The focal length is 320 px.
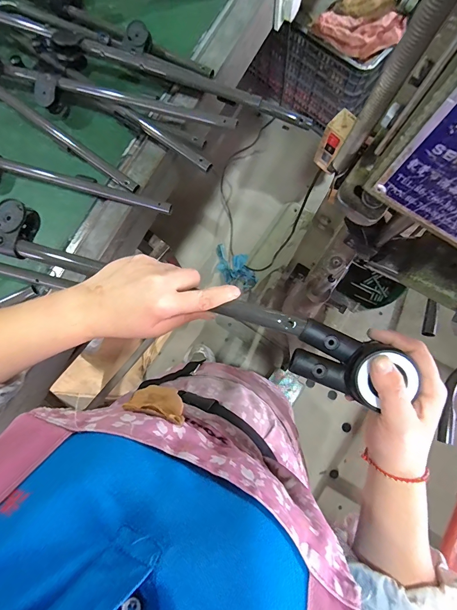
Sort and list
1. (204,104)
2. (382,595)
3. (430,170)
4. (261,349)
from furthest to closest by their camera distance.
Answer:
(261,349)
(204,104)
(382,595)
(430,170)

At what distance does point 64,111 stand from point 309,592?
29.48 inches

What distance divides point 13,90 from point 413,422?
818 millimetres

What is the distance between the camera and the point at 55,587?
151 millimetres

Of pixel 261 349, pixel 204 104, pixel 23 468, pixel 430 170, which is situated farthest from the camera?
pixel 261 349

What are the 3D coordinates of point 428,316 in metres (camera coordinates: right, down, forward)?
(0.314, 0.018, 0.508)

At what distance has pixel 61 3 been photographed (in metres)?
0.640

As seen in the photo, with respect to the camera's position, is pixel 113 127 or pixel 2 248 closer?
pixel 2 248

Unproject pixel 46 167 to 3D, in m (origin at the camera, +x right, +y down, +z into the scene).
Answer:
(-0.330, -0.249, 0.588)

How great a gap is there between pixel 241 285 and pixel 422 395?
105.8 centimetres

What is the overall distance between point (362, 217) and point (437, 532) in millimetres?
614

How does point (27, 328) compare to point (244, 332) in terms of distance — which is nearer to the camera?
point (27, 328)

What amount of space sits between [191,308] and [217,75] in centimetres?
54.7

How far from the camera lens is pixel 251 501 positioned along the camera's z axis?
7.73 inches

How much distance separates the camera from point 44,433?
0.204 m

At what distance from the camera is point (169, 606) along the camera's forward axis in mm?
156

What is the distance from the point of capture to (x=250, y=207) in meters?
1.471

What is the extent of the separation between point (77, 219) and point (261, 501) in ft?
1.806

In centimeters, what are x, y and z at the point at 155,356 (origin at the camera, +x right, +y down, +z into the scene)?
(-30.6, 21.8, 136.5)

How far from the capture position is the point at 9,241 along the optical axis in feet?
1.164

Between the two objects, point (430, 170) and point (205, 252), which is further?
point (205, 252)

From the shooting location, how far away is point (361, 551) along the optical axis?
11.91 inches

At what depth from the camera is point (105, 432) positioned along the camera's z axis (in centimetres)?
21.2
